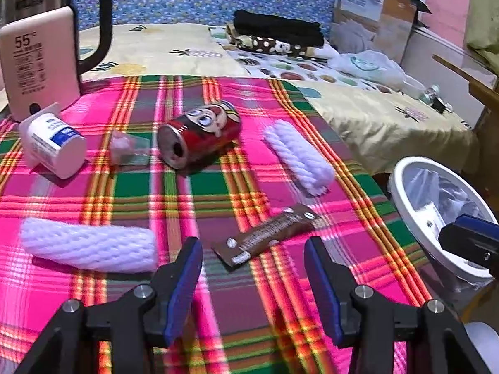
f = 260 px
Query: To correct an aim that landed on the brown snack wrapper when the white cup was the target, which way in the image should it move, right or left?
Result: left
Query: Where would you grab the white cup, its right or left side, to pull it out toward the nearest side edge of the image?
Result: left
